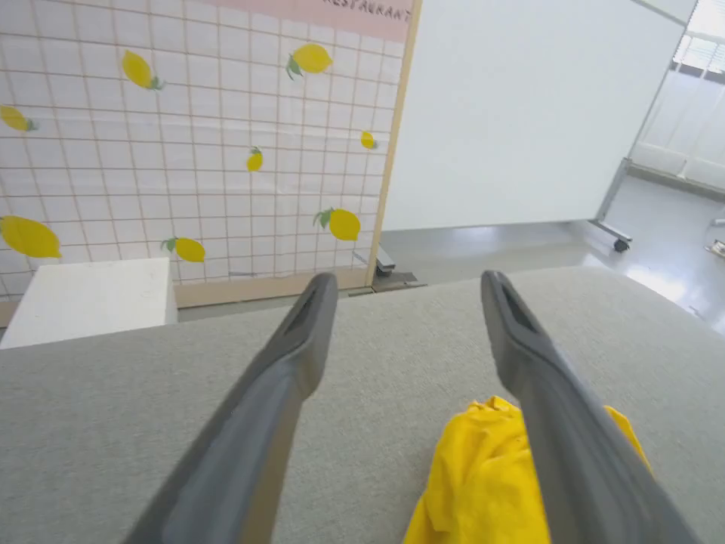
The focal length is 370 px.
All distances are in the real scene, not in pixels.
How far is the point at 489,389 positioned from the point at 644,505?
0.940ft

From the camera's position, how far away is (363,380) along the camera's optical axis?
31.1cm

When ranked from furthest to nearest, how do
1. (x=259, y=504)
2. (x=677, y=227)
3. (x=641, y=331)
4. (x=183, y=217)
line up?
(x=677, y=227)
(x=183, y=217)
(x=641, y=331)
(x=259, y=504)

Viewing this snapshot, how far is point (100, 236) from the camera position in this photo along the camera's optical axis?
0.714m

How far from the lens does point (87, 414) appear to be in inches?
10.31

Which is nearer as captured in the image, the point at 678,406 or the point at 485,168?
the point at 678,406

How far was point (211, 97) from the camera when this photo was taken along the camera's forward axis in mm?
647

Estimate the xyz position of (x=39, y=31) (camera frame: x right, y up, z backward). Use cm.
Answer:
(-46.0, 34.2, -52.2)

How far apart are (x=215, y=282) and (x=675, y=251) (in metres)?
2.007

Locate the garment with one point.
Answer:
[481, 476]

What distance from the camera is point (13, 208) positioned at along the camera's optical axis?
638 millimetres

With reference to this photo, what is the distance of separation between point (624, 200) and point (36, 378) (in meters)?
2.742

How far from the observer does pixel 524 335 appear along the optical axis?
0.261ft

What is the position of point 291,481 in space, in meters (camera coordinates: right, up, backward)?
(-0.044, -0.130, -0.236)

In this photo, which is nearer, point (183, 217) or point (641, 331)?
point (641, 331)

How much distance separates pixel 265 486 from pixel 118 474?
0.736ft

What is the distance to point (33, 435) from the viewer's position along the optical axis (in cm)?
24.5

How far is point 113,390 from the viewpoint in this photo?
11.11 inches
